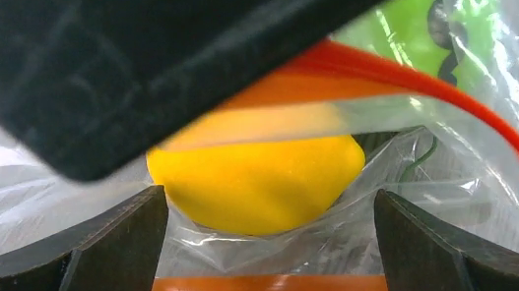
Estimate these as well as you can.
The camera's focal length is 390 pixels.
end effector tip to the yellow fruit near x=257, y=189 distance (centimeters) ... 0.6
